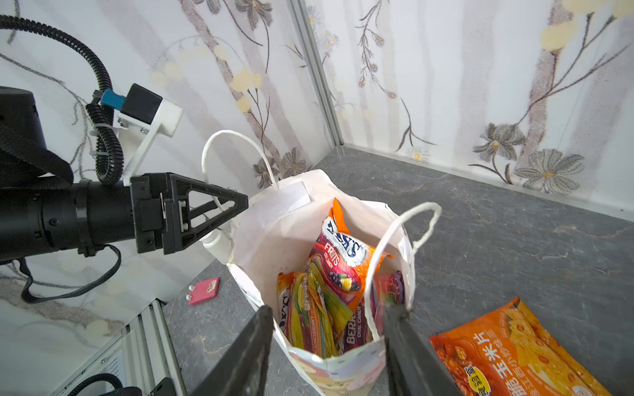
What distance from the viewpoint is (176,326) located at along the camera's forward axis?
52.4cm

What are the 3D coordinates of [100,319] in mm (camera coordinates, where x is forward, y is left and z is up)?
(523, 527, -284)

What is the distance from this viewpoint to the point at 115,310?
1.770 ft

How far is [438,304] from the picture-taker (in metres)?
0.390

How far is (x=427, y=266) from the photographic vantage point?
438 millimetres

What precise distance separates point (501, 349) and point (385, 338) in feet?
1.142

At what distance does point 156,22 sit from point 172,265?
0.531 meters

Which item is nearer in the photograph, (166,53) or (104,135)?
(104,135)

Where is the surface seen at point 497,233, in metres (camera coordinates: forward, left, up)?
(0.439, -0.336, -0.081)

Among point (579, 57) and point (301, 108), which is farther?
point (301, 108)

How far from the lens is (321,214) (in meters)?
0.349

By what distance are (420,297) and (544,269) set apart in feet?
0.675

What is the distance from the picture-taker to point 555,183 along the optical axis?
46.7 centimetres

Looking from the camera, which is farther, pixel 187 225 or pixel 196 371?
pixel 196 371

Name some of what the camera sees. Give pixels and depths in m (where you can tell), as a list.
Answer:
- cord handle (385, 239)
- orange packet (514, 353): 0.303 m

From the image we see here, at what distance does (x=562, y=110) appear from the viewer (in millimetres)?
400

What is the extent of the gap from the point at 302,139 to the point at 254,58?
0.888ft

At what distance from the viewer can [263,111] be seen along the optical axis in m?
0.655
